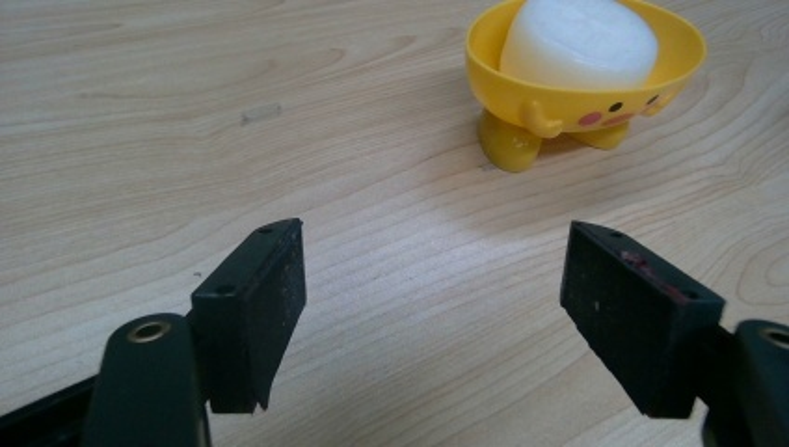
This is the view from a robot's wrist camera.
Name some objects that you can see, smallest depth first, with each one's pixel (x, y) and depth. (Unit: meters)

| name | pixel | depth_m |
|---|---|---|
| white soap bar | [561, 43] | 0.169 |
| yellow soap dish | [514, 121] | 0.183 |

